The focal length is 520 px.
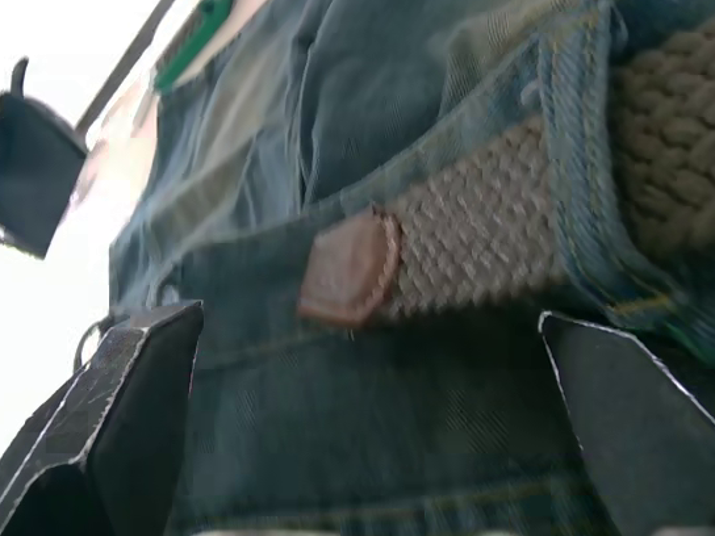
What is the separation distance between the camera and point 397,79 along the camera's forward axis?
0.600 feet

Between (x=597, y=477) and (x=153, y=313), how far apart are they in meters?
0.077

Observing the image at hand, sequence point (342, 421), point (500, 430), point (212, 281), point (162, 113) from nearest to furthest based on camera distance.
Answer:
point (500, 430) → point (342, 421) → point (212, 281) → point (162, 113)

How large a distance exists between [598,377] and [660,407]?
0.012m

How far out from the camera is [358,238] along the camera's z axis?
0.387 ft

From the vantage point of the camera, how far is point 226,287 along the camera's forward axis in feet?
0.561

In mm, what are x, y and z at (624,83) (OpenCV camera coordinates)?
(41, -28, 79)

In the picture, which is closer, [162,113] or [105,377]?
[105,377]

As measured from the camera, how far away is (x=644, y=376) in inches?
2.76

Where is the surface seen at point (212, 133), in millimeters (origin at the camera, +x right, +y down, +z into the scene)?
(-103, -96, 361)

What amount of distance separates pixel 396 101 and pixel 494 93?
8.1 cm

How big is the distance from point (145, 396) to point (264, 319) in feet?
0.285

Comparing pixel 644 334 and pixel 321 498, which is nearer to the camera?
pixel 644 334

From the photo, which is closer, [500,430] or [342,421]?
[500,430]

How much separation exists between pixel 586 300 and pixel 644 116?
28mm

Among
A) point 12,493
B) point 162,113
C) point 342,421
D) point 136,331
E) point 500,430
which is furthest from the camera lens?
point 162,113

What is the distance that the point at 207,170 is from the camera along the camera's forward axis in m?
0.333

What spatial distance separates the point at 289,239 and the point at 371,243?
1.87 inches

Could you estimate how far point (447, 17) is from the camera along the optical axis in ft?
0.609

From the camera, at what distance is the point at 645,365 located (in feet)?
0.228

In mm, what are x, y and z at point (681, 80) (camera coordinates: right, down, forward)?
(46, -26, 73)

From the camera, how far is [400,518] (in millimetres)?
115

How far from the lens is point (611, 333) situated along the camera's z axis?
0.249 ft
